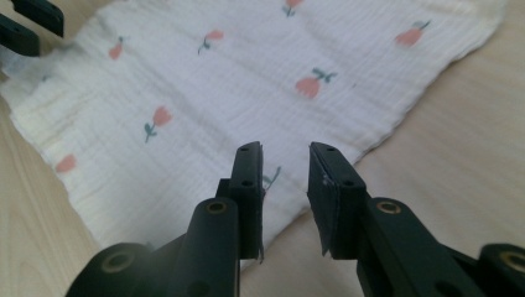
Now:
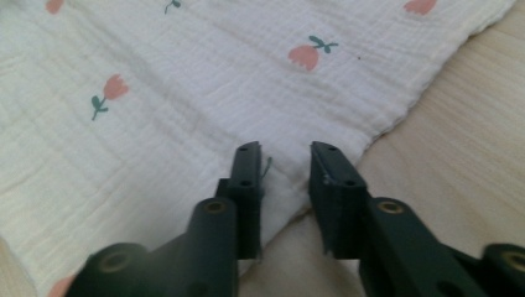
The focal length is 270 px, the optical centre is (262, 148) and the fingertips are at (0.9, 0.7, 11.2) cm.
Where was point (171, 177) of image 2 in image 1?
[204, 185]
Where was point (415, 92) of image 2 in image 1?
[399, 113]
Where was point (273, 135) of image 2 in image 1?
[282, 152]
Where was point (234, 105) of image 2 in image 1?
[252, 128]
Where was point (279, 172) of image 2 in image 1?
[286, 179]
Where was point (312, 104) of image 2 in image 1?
[314, 126]
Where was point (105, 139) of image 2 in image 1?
[156, 156]
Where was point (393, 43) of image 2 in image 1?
[383, 72]
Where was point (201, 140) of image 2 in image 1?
[226, 156]
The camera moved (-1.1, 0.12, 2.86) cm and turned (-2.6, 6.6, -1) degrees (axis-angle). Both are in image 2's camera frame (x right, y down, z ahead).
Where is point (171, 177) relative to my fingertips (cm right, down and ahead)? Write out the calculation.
Match in image 1: (204, 185)
Lens distortion: small
With the camera's turn undone = (204, 185) rotated by (2.6, -6.6, 1) degrees = (170, 172)
Shift in y = 172 - 177 = -5 px, too small to triangulate
Estimated depth ≈ 10.5 cm
Right of the camera = (x - centre x) * depth / focal length = (171 - 262) * 10.5 / 270 = -3.5 cm
Down from the camera = (y - centre y) * depth / focal length = (177 - 148) * 10.5 / 270 = 1.1 cm
From the fingertips = (right, down, depth) - fingertips = (-3.5, 1.1, 10.5) - (0.9, 0.7, 11.2) = (-4.4, 0.4, -0.7) cm
Would closing now pinch that exact spot? maybe
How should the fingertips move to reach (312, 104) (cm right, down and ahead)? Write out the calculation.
Match in image 1: (314, 126)
Lens distortion: small
With the camera's turn undone = (314, 126) rotated by (2.6, -6.6, 1) degrees = (283, 115)
Shift in x = 283 - 312 = -29 px
Pixels from centre = 283 - 262 = 21 px
Depth = (focal length * move right - pixels from centre * move ahead) / shift = (270 * (-1.1) - 21 * 2.86) / (-29) = (-297 - 60.06) / (-29) = -357.06 / (-29) = 12.3 cm
Right of the camera = (x - centre x) * depth / focal length = (312 - 262) * 12.3 / 270 = 2.3 cm
Down from the camera = (y - centre y) * depth / focal length = (104 - 148) * 12.3 / 270 = -2.0 cm
From the fingertips = (right, down, depth) - fingertips = (2.3, -2.0, 12.3) - (0.9, 0.7, 11.2) = (1.4, -2.7, 1.1) cm
Would closing now pinch that exact spot? no
